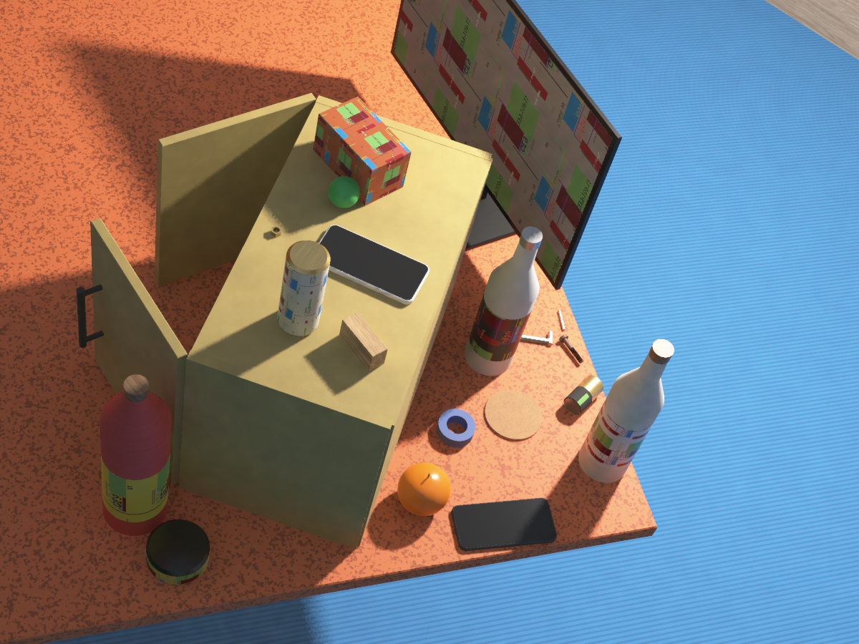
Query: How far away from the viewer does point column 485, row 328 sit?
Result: 208 centimetres
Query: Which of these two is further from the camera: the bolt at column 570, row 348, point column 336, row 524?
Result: the bolt at column 570, row 348
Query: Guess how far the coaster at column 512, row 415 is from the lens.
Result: 212 centimetres
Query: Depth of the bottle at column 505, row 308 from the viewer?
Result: 202 centimetres
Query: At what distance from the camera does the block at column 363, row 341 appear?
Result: 172 centimetres
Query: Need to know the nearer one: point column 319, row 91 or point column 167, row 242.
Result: point column 167, row 242
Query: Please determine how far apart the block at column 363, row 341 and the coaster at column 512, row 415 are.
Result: 47 centimetres
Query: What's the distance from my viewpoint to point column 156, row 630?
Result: 257 centimetres
